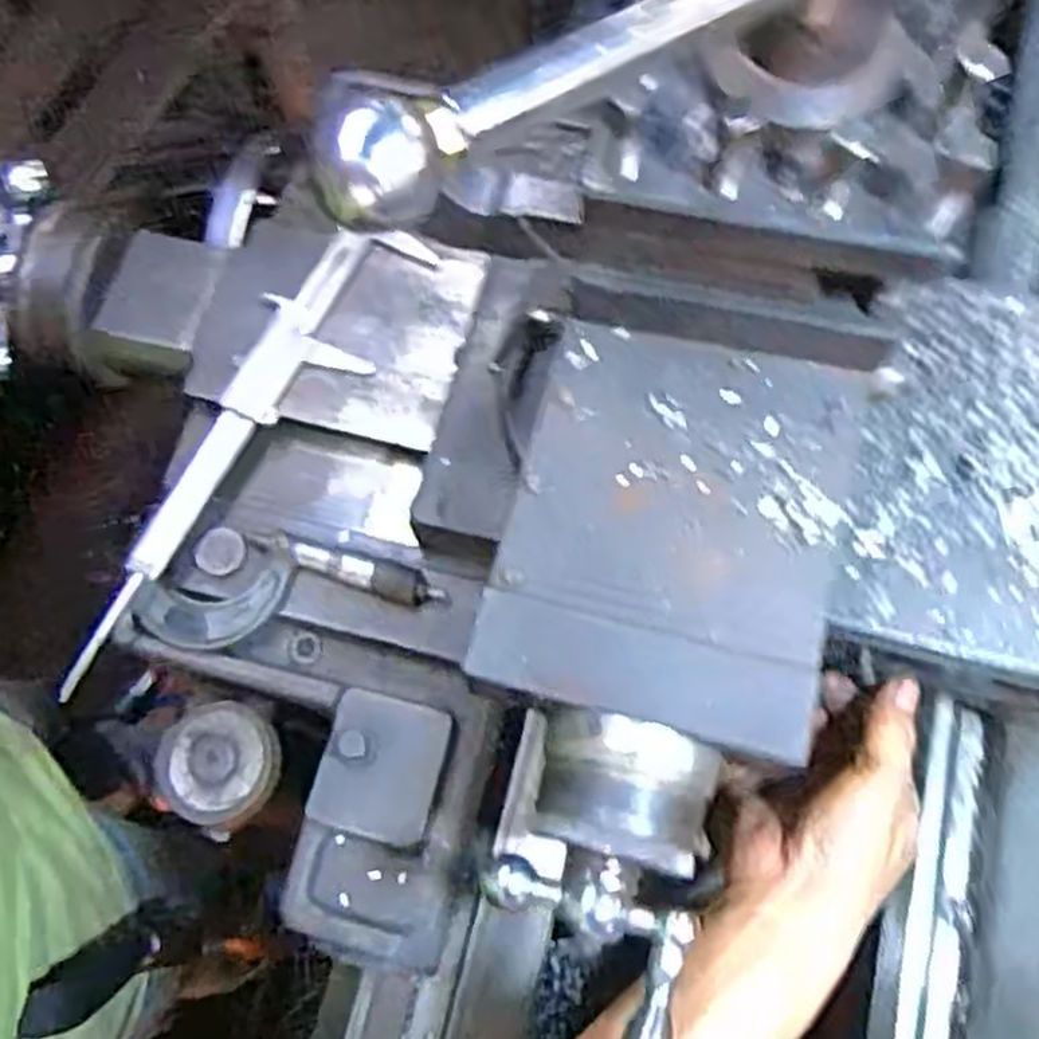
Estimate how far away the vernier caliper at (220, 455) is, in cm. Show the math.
Edge pixels: (442, 259), (86, 644)
Real size ≈ 26.6 cm
Size in pixels = √((442 - 86)² + (644 - 259)²) = 524 px
Focal length ≈ 990 px
Depth = focal length × real size / size in pixels = 990 × 26.6 / 524 = 50.3 cm
